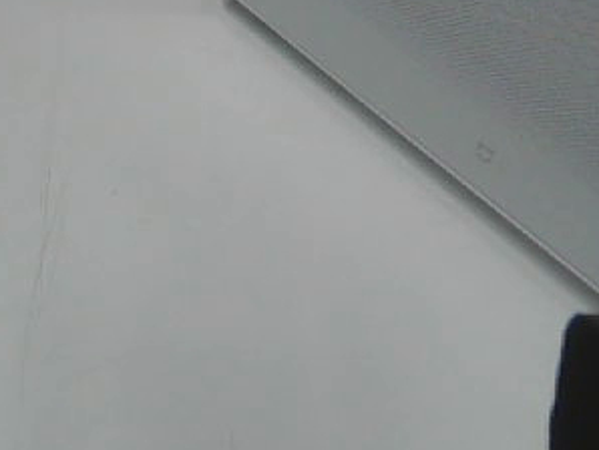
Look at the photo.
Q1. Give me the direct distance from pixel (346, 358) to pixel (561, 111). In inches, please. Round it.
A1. 5 in

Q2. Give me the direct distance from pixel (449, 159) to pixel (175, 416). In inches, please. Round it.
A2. 7 in

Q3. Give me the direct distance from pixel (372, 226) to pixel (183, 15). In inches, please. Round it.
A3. 6 in

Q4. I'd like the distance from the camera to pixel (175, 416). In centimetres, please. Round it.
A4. 38 cm

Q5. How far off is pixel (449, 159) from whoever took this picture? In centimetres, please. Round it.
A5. 47 cm

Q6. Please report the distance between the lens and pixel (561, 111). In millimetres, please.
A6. 403 mm

